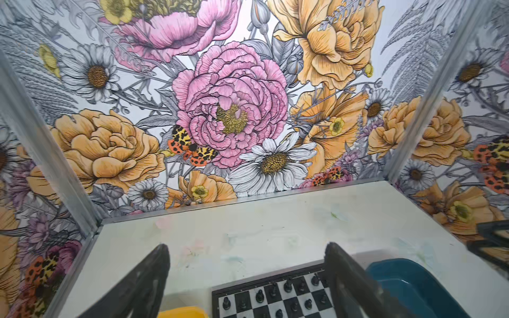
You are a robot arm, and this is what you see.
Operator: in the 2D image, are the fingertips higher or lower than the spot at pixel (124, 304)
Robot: Higher
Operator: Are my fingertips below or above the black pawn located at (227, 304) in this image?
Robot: Above
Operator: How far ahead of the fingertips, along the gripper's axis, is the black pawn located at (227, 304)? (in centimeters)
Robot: 15.5 cm
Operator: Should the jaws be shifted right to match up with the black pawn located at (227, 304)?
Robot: Nope
